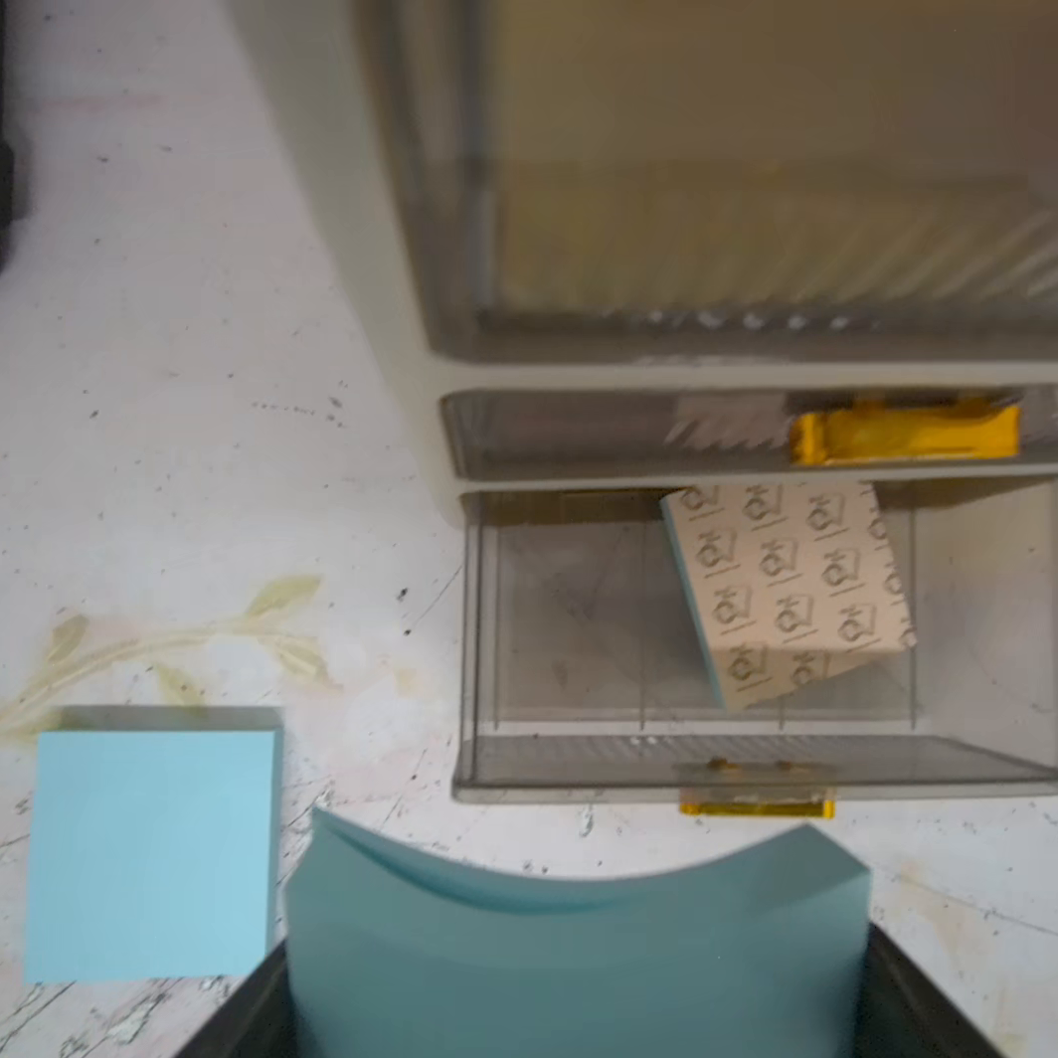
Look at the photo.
The light blue sticky note @ column 155, row 809 width?
A. 8.0 centimeters
B. 14.9 centimeters
A
